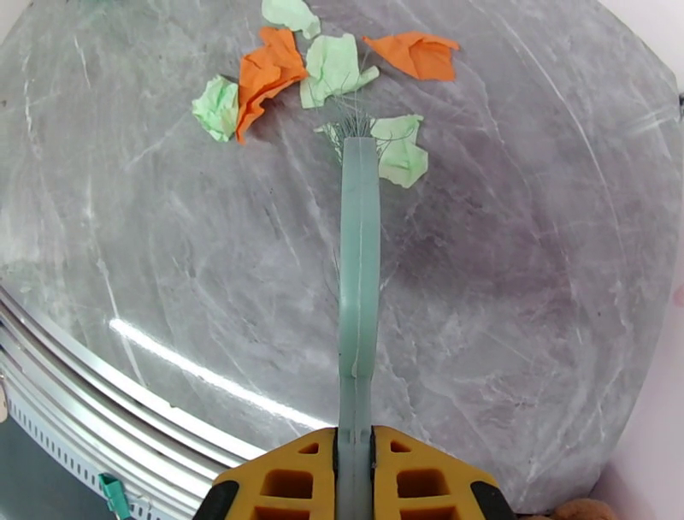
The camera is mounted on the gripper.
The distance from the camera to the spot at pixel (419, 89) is 29 cm.
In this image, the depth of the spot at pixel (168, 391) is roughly 27 cm.
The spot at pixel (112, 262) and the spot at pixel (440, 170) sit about 30 cm from each other.
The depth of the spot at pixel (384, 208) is 29 cm.
